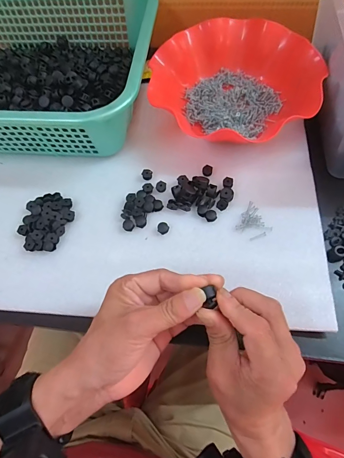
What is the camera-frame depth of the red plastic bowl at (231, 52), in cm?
43.9
